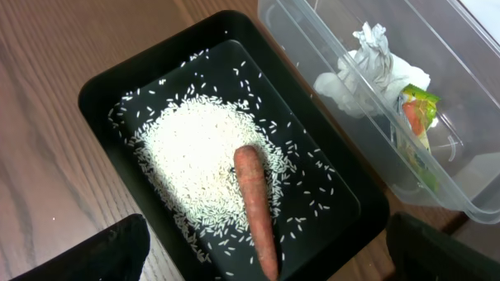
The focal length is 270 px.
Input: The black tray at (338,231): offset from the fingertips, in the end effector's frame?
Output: 7.6 cm to the right; 14.2 cm down; 13.3 cm forward
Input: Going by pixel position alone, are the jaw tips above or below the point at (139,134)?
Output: below
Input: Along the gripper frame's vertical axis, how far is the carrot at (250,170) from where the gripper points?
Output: 7.3 cm down
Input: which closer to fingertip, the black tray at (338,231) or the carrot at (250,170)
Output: carrot
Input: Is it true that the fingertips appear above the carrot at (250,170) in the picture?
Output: no
